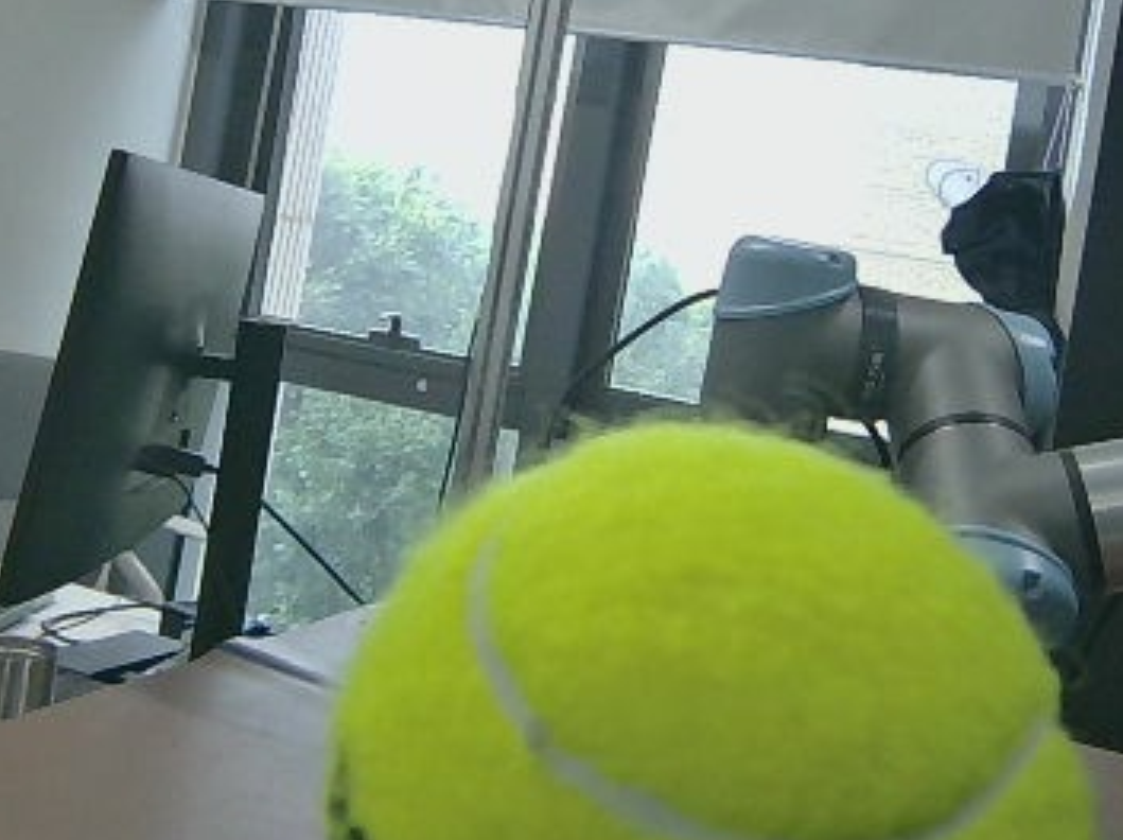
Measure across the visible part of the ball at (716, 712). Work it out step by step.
Real size ≈ 7.4 cm
Endpoints: (335, 712), (1054, 712)
Size in the image = 1054 - 335 = 719 px
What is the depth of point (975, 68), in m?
2.48
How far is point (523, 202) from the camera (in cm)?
143.0
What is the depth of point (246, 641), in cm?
110.5
